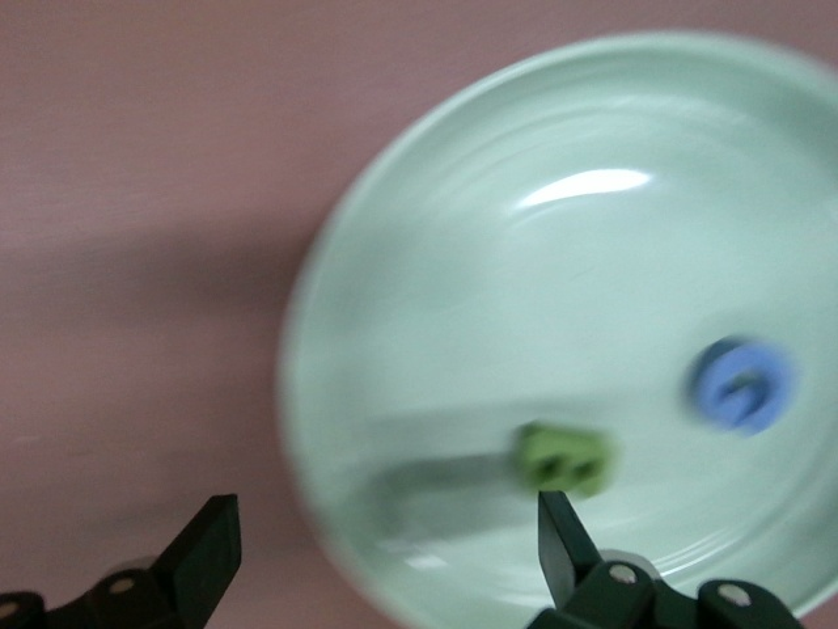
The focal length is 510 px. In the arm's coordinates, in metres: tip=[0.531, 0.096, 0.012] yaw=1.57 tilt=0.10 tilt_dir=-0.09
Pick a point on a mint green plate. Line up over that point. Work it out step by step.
Mint green plate: at (618, 206)
Where the gripper would land: (389, 495)
Offset right in the image ≈ 0.073 m
Offset up in the image ≈ 0.093 m
Image right, in the arm's axes = (cos(yaw), sin(yaw)) = (cos(1.57), sin(1.57)) = (0.001, 1.000)
Image up, in the arm's axes = (-sin(yaw), cos(yaw)) = (-1.000, 0.001)
Move = offset right · image right + offset up · image up = 0.073 · (0.001, 1.000) + 0.093 · (-1.000, 0.001) = (-0.093, 0.073) m
Target = tip + move = (0.531, 0.096) + (-0.093, 0.073) = (0.438, 0.169) m
Length of the move = √((-0.093)² + 0.073²) = 0.118 m
Lined up already (within 0.02 m)? 0.118 ≥ 0.02, so no
